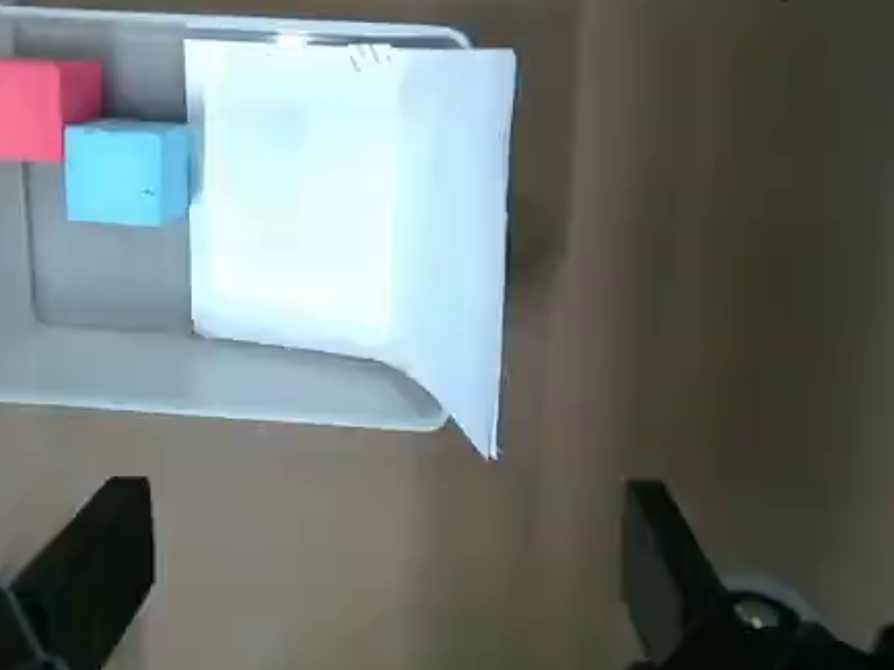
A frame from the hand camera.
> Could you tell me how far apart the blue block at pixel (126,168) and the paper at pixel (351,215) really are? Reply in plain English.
Close to 5.9 inches.
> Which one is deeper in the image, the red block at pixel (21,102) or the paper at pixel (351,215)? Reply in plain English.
It's the paper.
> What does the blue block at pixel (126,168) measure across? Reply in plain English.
It measures about 2.9 inches.
